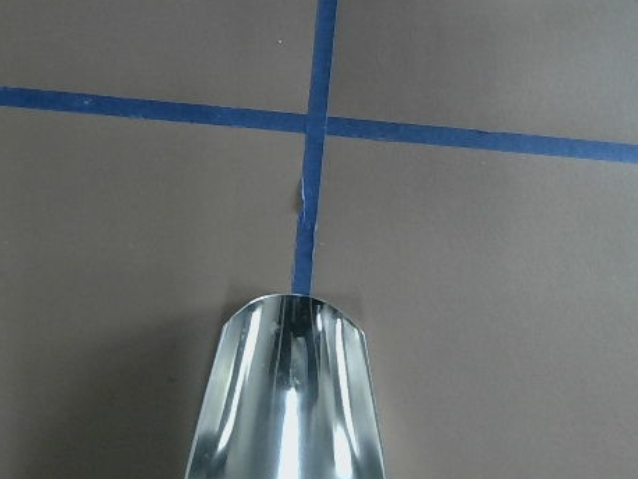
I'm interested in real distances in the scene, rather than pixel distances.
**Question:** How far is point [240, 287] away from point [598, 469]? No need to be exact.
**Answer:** 216 millimeters

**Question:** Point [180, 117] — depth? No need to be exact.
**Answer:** 330 millimeters

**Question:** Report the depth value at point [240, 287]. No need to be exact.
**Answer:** 337 millimeters

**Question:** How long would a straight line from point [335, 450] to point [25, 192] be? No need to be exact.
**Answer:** 203 millimeters

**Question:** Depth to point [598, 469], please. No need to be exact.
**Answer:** 355 millimeters

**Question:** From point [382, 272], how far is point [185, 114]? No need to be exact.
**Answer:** 131 millimeters

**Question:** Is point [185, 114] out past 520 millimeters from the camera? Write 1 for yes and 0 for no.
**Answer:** 0

